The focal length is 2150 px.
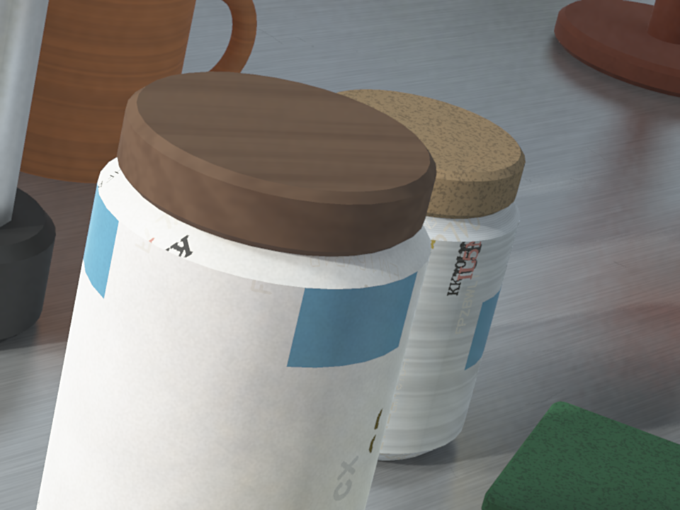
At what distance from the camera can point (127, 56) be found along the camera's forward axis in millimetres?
791

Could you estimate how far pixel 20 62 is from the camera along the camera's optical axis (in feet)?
2.120

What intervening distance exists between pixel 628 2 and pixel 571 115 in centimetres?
17.5

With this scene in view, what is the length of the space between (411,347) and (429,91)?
0.371m

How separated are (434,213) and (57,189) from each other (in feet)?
0.716

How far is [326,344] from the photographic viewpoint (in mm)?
453

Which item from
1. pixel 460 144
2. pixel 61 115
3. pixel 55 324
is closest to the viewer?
pixel 460 144

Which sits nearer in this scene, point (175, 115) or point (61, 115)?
point (175, 115)

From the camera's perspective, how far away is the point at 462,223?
2.065ft

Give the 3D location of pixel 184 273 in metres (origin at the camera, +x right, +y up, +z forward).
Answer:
(-0.032, -0.004, 0.446)

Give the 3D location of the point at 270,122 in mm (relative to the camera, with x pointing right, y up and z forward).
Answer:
(-15, 29, 471)

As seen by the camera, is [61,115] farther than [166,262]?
Yes

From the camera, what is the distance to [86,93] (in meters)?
0.792

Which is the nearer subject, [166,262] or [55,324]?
[166,262]

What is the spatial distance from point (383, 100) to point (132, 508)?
0.753 feet

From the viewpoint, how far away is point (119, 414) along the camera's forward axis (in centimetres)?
46.4

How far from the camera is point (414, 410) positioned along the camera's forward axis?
64.9 centimetres

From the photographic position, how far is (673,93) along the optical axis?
3.503ft

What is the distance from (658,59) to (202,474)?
2.151ft

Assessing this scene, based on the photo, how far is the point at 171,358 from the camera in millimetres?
453

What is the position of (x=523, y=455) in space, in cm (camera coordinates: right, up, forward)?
(5.1, -5.6, 59.7)

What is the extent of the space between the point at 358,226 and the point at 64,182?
1.227ft

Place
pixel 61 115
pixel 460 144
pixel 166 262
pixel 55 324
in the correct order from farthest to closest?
pixel 61 115
pixel 55 324
pixel 460 144
pixel 166 262
